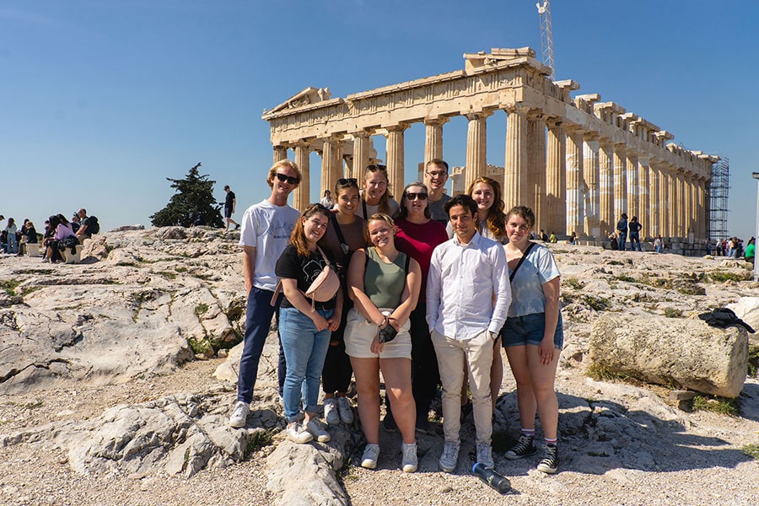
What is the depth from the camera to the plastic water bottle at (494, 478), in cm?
430.5
